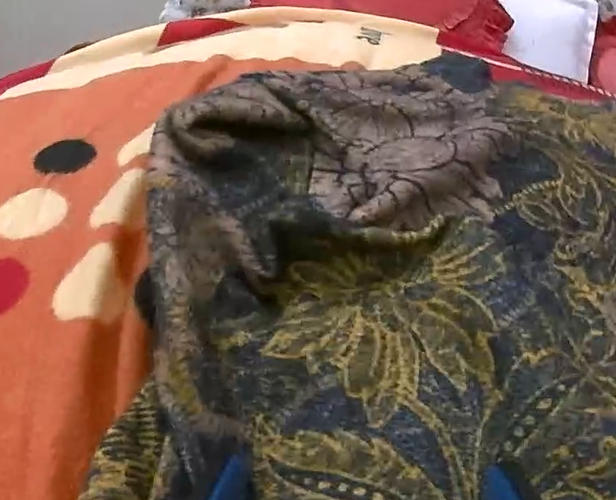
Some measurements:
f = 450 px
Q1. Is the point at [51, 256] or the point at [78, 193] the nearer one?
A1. The point at [51, 256].

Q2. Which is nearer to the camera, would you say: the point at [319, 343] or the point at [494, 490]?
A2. The point at [494, 490].

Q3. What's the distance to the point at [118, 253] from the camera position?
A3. 15.2 centimeters.

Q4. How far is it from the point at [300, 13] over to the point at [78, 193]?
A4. 30.9 centimeters.

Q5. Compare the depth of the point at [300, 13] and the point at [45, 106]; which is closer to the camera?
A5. The point at [45, 106].

